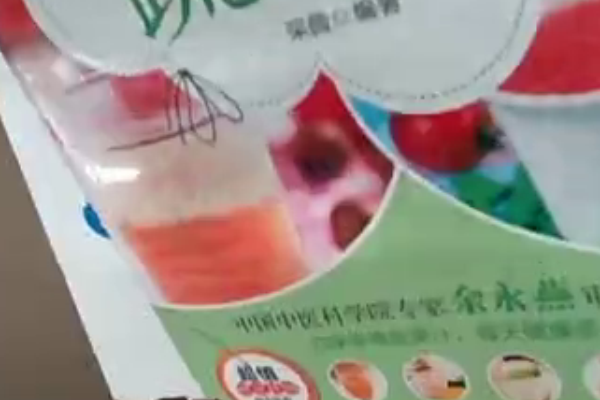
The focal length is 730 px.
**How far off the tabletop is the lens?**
Approx. 0.186m.

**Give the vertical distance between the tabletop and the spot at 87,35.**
Approx. 0.055m.

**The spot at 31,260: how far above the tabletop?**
Approx. 0.000m.

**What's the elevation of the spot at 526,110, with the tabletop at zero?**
Approx. 0.054m.

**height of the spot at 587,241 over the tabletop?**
Approx. 0.054m.

